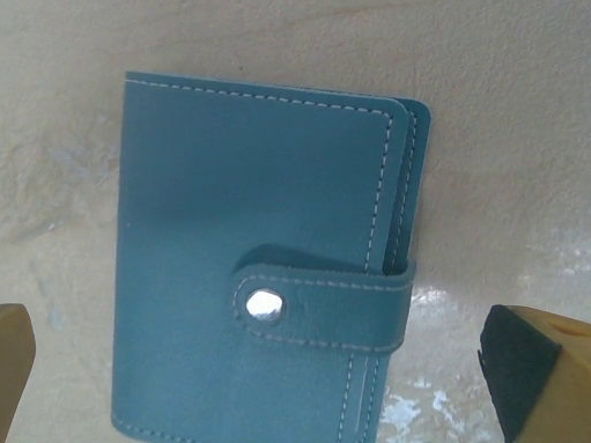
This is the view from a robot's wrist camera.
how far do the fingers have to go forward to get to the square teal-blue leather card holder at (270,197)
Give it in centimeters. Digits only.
2.4
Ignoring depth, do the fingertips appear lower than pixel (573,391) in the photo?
no
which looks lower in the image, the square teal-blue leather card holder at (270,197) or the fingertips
the fingertips
